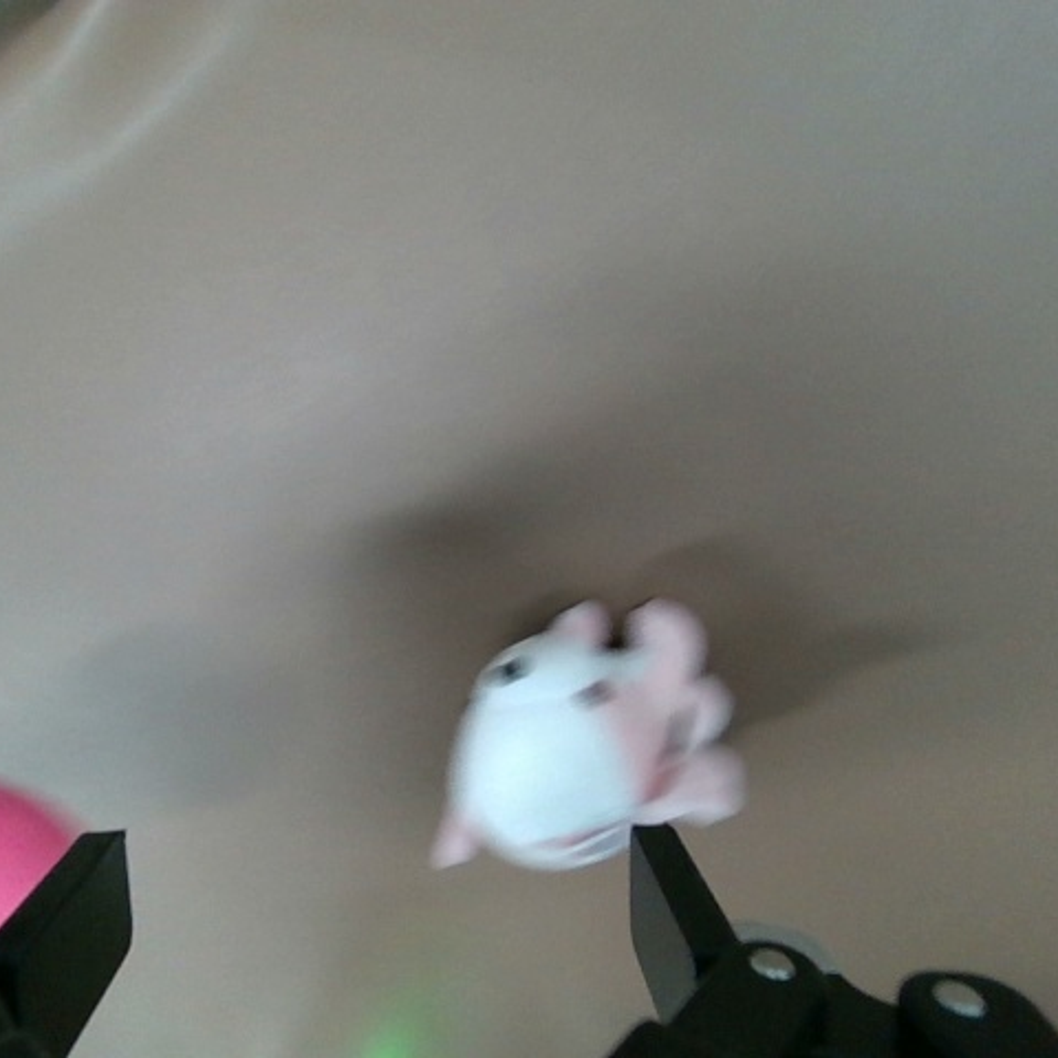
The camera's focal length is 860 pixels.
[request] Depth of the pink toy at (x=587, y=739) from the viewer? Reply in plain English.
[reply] About 0.399 meters.
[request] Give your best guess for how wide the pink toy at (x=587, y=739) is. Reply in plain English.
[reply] Just about 0.111 meters.
